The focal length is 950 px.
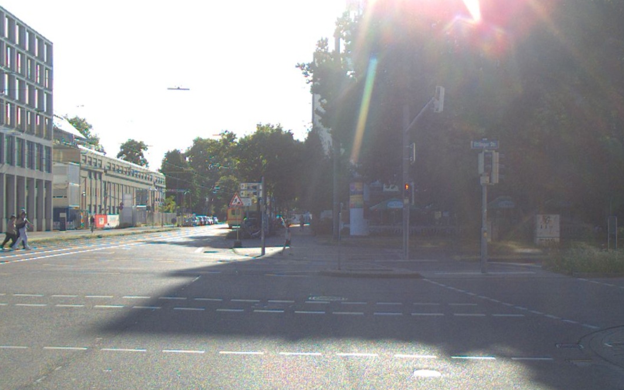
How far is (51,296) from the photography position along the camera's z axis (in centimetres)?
1841

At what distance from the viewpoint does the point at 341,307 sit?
56.2 feet

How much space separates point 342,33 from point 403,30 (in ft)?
20.7

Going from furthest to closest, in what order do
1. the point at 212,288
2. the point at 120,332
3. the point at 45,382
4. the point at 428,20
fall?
the point at 428,20
the point at 212,288
the point at 120,332
the point at 45,382

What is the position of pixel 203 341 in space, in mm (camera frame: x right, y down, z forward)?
(-1411, 1810, 12265)

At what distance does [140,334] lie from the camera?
12.9 metres

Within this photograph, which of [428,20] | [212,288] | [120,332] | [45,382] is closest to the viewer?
[45,382]

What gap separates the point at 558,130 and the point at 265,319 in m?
30.2

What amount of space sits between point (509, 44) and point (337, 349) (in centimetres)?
3409

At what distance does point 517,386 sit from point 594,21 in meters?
36.4

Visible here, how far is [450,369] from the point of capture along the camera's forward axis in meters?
10.3

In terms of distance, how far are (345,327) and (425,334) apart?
1.34m

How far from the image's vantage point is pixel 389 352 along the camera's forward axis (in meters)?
11.4

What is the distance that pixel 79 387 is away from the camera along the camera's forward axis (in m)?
8.67

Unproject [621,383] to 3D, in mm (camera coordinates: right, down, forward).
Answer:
(3135, 1814, 9454)

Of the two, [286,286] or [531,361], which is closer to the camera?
[531,361]

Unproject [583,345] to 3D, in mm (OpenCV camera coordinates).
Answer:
(3569, 1890, 12324)

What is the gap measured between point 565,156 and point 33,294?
3090cm

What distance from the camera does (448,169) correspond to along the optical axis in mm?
47709

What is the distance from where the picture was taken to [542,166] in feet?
152

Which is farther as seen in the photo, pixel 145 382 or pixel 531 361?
pixel 531 361

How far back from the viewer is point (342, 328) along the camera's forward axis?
1391 cm

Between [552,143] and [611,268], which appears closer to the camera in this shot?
[611,268]
